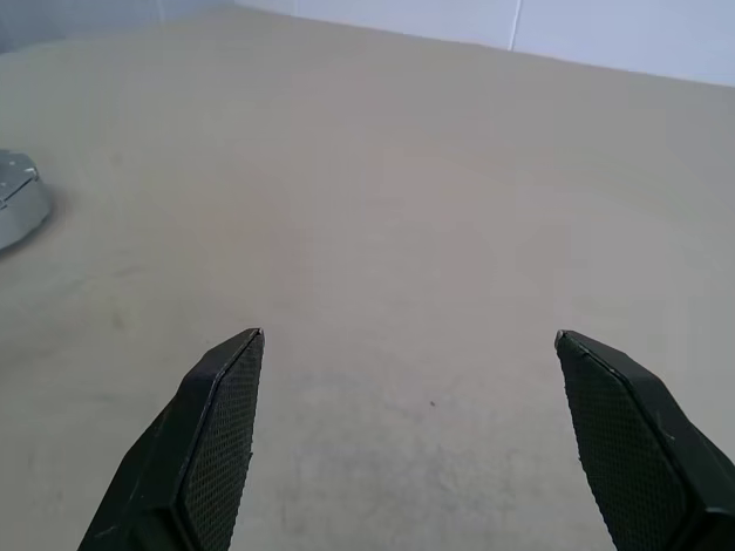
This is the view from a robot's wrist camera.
How far does the camera sit from the spot at pixel column 421, row 311? (Unit: centimeters)
=> ~23.4 cm
How far does the camera sit from the spot at pixel column 140, row 287? (Unit: centimeters)
=> ~25.2 cm
How far does the camera sit from the spot at pixel column 435, row 307? (Unit: centimeters)
=> ~23.6 cm
How far does the camera sit from the spot at pixel column 585, row 460? (Unit: centimeters)
=> ~9.1 cm
How far does the camera sit from the spot at pixel column 688, row 475? (Unit: centimeters)
=> ~6.3 cm
